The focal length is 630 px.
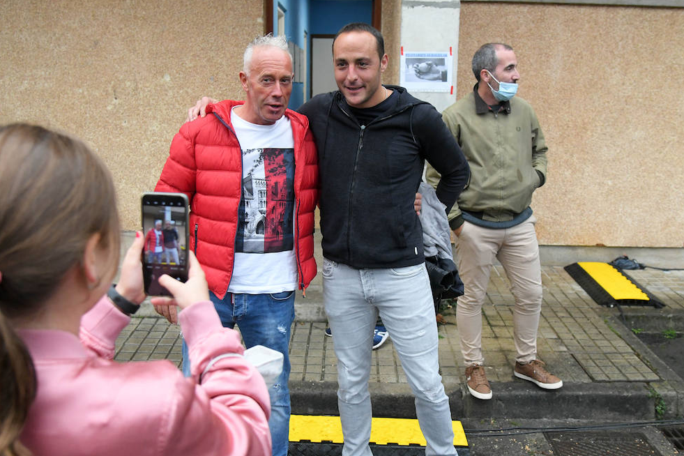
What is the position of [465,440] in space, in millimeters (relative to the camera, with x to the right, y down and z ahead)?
(706, 1214, 3602)

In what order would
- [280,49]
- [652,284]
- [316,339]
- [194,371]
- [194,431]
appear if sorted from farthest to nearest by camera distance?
[652,284] > [316,339] > [280,49] > [194,371] > [194,431]

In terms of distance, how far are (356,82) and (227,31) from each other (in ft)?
12.1

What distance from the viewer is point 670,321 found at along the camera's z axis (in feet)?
17.2

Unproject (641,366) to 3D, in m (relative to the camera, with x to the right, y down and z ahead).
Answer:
(2.00, 0.93, 4.22)

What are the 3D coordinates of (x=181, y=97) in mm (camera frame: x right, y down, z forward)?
(-1536, -1252, 6085)

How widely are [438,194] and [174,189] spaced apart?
4.28ft

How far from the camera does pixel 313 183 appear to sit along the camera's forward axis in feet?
9.33

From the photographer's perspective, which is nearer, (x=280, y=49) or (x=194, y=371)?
(x=194, y=371)

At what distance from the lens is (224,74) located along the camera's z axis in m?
6.04

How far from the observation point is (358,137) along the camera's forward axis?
2.76 meters

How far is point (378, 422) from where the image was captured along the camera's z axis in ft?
12.5

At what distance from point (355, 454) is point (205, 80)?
13.6 ft

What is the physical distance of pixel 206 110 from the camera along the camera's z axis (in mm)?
2765

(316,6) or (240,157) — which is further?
(316,6)

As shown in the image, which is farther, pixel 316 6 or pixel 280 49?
pixel 316 6

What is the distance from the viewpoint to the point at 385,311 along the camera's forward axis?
2880 mm

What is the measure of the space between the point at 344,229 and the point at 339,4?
10525 mm

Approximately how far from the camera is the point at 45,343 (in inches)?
39.9

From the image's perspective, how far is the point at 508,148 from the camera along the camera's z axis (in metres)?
3.82

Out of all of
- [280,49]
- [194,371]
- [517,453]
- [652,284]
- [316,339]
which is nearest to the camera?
[194,371]

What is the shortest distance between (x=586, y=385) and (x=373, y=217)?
2.11 metres

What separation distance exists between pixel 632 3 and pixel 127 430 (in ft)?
20.6
